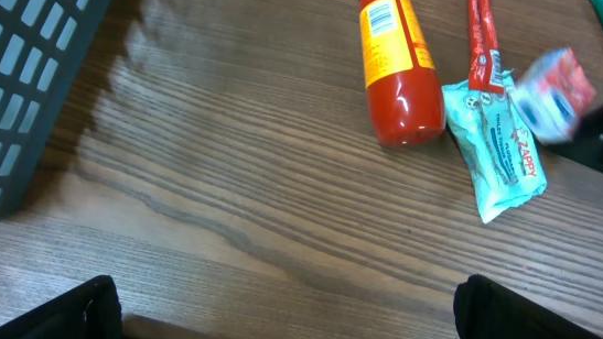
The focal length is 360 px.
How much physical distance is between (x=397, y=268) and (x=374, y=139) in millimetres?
121

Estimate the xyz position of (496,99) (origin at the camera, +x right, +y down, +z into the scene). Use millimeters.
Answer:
(171, -62, 317)

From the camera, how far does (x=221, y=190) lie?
0.328m

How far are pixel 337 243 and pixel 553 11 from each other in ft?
1.035

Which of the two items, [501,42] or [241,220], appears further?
[501,42]

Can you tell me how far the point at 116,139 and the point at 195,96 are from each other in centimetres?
8.4

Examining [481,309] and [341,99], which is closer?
[481,309]

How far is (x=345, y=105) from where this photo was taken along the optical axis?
1.117 feet

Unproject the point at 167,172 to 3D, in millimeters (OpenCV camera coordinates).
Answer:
(-124, 3, 327)

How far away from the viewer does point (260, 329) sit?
0.322 meters

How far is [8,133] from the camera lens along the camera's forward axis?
25.4cm

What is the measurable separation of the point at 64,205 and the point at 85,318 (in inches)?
11.55

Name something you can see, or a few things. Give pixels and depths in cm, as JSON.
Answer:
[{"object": "teal pouch", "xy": [502, 152], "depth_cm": 31.4}, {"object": "packet", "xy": [557, 91], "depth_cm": 30.6}]

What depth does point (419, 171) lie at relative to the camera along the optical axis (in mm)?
339

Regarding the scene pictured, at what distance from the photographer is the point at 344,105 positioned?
34.0cm

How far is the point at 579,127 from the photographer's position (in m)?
0.306

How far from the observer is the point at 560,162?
347 mm

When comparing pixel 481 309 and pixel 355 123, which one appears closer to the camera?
pixel 481 309
